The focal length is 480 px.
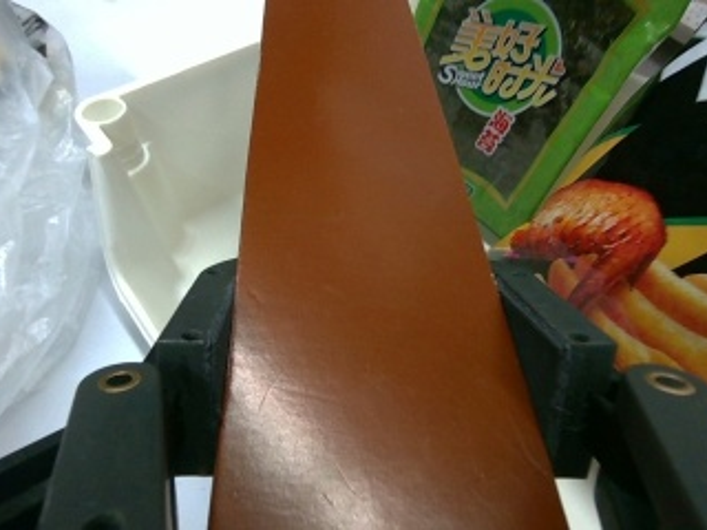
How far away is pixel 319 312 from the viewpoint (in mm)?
84

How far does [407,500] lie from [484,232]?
19.3 centimetres

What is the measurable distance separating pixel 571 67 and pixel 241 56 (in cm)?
13.6

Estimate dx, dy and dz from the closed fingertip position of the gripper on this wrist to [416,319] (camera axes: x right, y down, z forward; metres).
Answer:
(0.010, 0.003, -0.028)

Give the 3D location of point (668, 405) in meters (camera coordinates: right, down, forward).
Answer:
(0.040, 0.018, 0.063)

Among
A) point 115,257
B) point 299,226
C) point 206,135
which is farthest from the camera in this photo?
point 206,135

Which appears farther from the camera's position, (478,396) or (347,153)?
(347,153)

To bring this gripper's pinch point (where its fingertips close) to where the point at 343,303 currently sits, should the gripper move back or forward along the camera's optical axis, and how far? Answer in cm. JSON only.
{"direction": "back", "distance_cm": 2.8}

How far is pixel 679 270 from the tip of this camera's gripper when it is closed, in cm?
9.1

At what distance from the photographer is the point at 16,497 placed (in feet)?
0.19

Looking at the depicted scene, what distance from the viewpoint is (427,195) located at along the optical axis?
10.3cm

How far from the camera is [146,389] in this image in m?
0.06

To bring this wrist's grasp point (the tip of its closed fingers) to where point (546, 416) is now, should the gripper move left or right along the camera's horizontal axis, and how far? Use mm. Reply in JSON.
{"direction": "right", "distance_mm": 28}

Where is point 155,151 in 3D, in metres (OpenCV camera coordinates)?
(-0.086, -0.049, 0.202)

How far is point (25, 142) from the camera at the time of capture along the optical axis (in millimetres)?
168

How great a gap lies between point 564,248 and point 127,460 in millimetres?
150

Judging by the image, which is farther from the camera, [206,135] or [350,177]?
[206,135]

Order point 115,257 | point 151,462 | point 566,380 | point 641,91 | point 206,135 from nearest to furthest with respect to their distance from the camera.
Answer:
point 151,462
point 566,380
point 641,91
point 115,257
point 206,135

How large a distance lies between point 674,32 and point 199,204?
20.5 centimetres

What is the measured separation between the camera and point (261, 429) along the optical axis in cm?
7.0

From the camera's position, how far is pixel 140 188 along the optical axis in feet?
0.62

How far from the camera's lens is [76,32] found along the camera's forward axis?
365mm

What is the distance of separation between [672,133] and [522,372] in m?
0.10

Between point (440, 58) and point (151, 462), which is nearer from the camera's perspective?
point (151, 462)

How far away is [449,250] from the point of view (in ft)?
0.31

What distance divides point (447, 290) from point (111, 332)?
171 millimetres

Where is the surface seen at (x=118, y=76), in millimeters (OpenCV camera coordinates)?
(-168, -135, 329)
